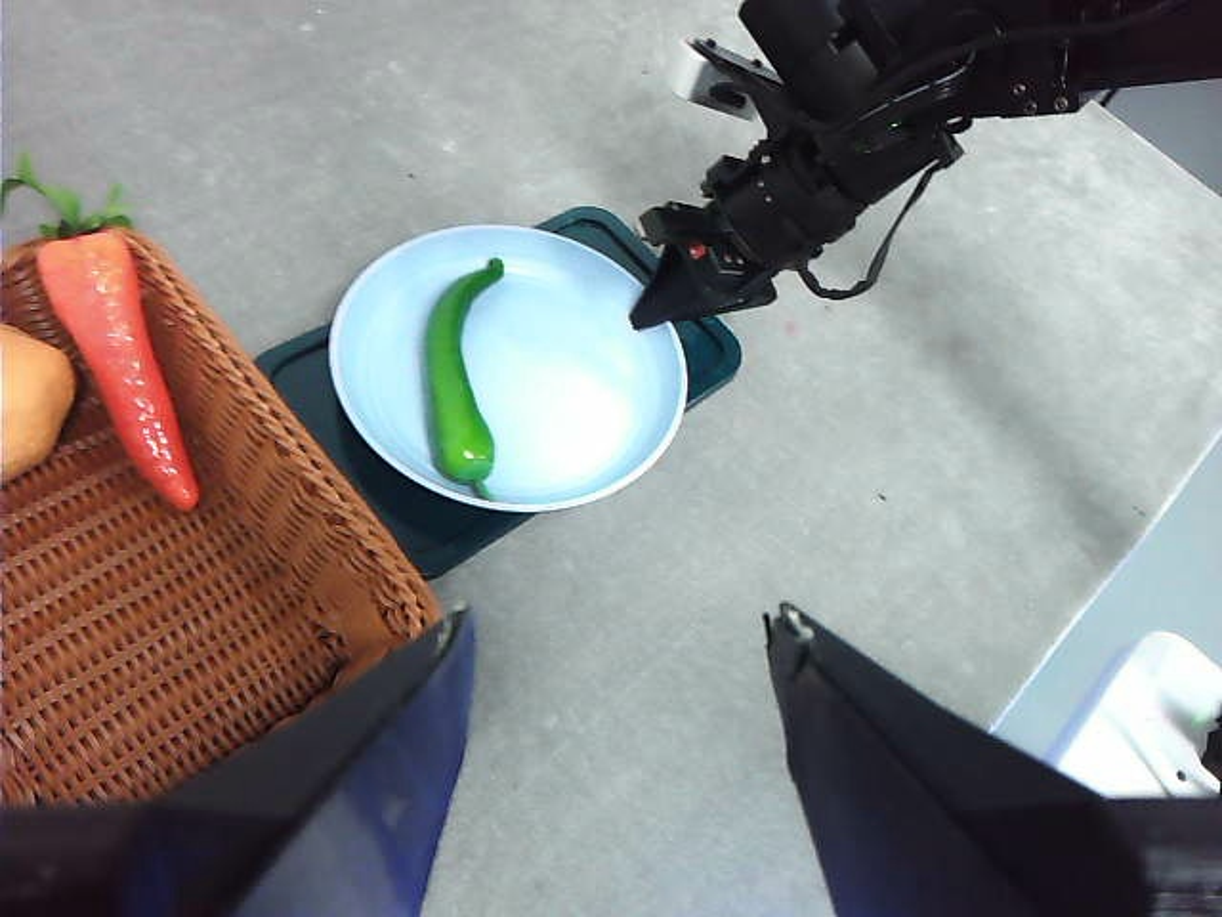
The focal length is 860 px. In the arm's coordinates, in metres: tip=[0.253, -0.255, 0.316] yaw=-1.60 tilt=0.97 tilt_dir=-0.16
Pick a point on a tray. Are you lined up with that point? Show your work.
Tray: at (413, 526)
Where the gripper would land if it went straight down: (495, 906)
Gap right in the image ≈ -0.058 m
Gap up in the image ≈ 0.176 m
Image right, in the arm's axes = (cos(yaw), sin(yaw)) = (cos(-1.60), sin(-1.60)) = (-0.029, -1.000)
Image up, in the arm's axes = (-sin(yaw), cos(yaw)) = (1.000, -0.029)
Move = gap right × image right + gap up × image up = -0.058 × (-0.029, -1.000) + 0.176 × (1.000, -0.029) = (0.178, 0.053) m
Goal = tip + move = (0.253, -0.255) + (0.178, 0.053) = (0.431, -0.202) m
Length of the move = √(0.178² + 0.053²) = 0.186 m
Lined up (within 0.02 m)? 0.186 ≥ 0.02, so no
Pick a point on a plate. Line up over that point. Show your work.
Plate: at (573, 362)
Where the gripper would land if it went straight down: (495, 906)
Gap right in the image ≈ 0.023 m
Gap up in the image ≈ 0.300 m
Image right, in the arm's axes = (cos(yaw), sin(yaw)) = (cos(-1.60), sin(-1.60)) = (-0.029, -1.000)
Image up, in the arm's axes = (-sin(yaw), cos(yaw)) = (1.000, -0.029)
Move = gap right × image right + gap up × image up = 0.023 × (-0.029, -1.000) + 0.300 × (1.000, -0.029) = (0.299, -0.032) m
Goal = tip + move = (0.253, -0.255) + (0.299, -0.032) = (0.552, -0.287) m
Length of the move = √(0.299² + (-0.032)²) = 0.301 m
Lined up to begin with (within 0.02 m)? 0.301 ≥ 0.02, so no
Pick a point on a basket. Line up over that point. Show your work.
Basket: at (155, 614)
Where the gripper would land if it went straight down: (495, 906)
Gap right in the image ≈ -0.165 m
Gap up in the image ≈ 0.115 m
Image right, in the arm's axes = (cos(yaw), sin(yaw)) = (cos(-1.60), sin(-1.60)) = (-0.029, -1.000)
Image up, in the arm's axes = (-sin(yaw), cos(yaw)) = (1.000, -0.029)
Move = gap right × image right + gap up × image up = -0.165 × (-0.029, -1.000) + 0.115 × (1.000, -0.029) = (0.120, 0.162) m
Goal = tip + move = (0.253, -0.255) + (0.120, 0.162) = (0.373, -0.093) m
Length of the move = √(0.120² + 0.162²) = 0.202 m
Lined up to begin with (within 0.02 m)? 0.202 ≥ 0.02, so no
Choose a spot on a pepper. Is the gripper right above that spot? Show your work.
Pepper: at (451, 373)
Where the gripper would land if it went straight down: (495, 906)
Gap right in the image ≈ -0.049 m
Gap up in the image ≈ 0.266 m
Image right, in the arm's axes = (cos(yaw), sin(yaw)) = (cos(-1.60), sin(-1.60)) = (-0.029, -1.000)
Image up, in the arm's axes = (-sin(yaw), cos(yaw)) = (1.000, -0.029)
Move = gap right × image right + gap up × image up = -0.049 × (-0.029, -1.000) + 0.266 × (1.000, -0.029) = (0.267, 0.041) m
Goal = tip + move = (0.253, -0.255) + (0.267, 0.041) = (0.520, -0.214) m
Length of the move = √(0.267² + 0.041²) = 0.270 m
Lined up (within 0.02 m)? 0.270 ≥ 0.02, so no
